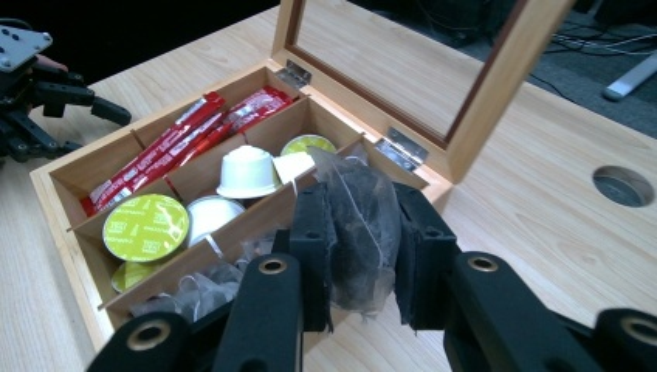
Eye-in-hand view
Explaining to a person looking back at the camera: is the metal hinge seen at 397,146 on their left or right relative to the cup seen at 250,182? Answer: left
If a cursor that belongs on the cup seen at 250,182 sat on the metal hinge seen at 397,146 instead, which way would it be off, right or left? Answer: right
